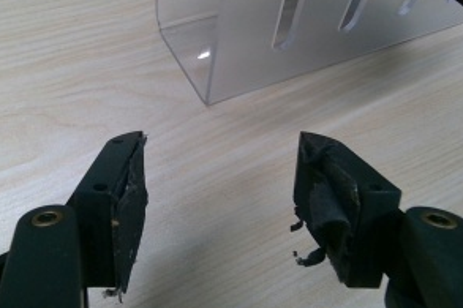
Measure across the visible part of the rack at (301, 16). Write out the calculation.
Actual size ≈ 18.6 cm
Edges: (160, 29), (446, 29)
Size in pixels = 446 − 160 = 286 px
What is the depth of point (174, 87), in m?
0.180
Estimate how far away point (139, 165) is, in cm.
9.5
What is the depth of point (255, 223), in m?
0.141
